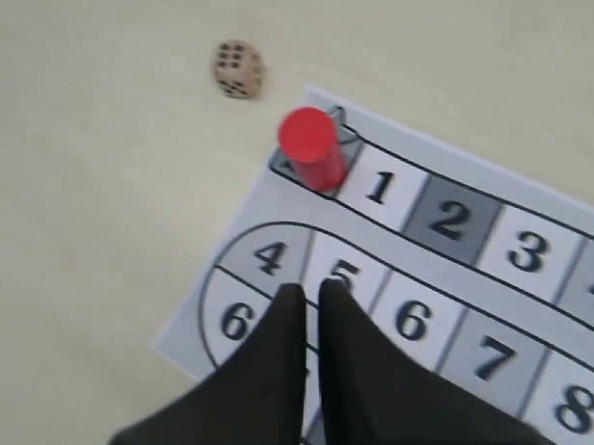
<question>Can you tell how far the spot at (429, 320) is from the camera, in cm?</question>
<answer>28.5 cm.</answer>
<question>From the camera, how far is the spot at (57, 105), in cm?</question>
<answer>Somewhere near 37.2 cm.</answer>
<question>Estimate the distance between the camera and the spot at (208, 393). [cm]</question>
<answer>About 6.9 cm from the camera.</answer>
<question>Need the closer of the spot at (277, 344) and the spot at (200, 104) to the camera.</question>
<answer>Looks like the spot at (277, 344).</answer>
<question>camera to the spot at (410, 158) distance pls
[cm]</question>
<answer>I'd say 31.0 cm.</answer>
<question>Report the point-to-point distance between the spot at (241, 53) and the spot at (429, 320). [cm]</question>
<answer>That's roughly 21.0 cm.</answer>
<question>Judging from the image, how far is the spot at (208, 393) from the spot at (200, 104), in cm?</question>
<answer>My estimate is 30.8 cm.</answer>
